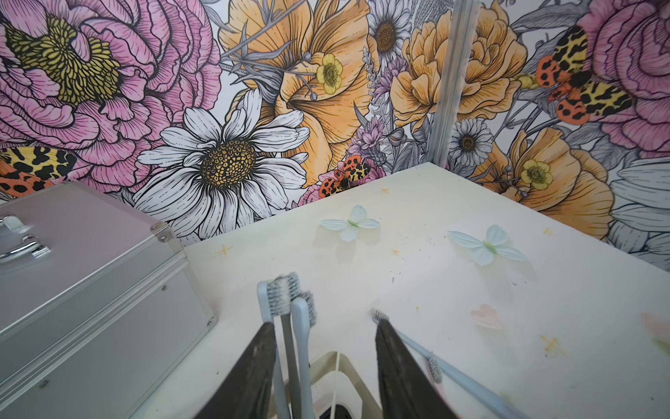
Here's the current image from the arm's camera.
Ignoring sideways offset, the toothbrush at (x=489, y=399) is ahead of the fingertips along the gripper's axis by 7 centimeters.
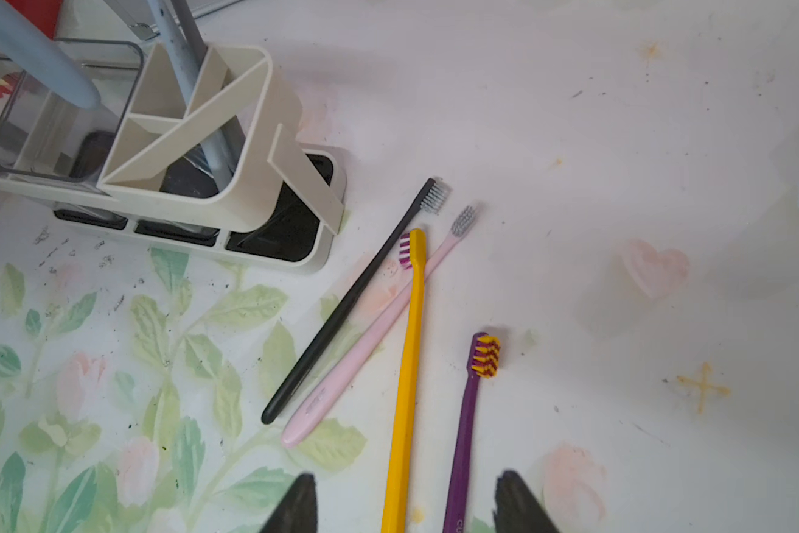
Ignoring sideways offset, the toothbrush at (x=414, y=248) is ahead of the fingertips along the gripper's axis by 18 centimeters.
